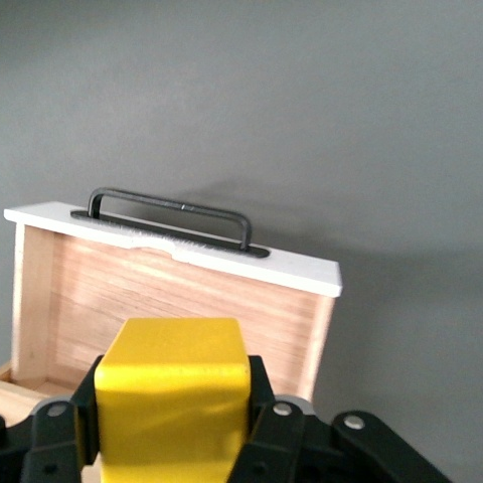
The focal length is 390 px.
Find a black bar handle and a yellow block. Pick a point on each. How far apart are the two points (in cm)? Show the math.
Black bar handle: pixel (99, 193), depth ≈ 38.0 cm
Yellow block: pixel (172, 376), depth ≈ 11.6 cm
Difference across the image ≈ 12.5 cm
Depth difference = 38.0 - 11.6 = 26.4 cm
Distance = sqrt(difference across the image^2 + depth difference^2) = sqrt(12.5^2 + 26.4^2) = 29.2 cm
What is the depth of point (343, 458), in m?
0.101
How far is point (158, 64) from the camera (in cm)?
46.0
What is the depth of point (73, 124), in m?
0.512
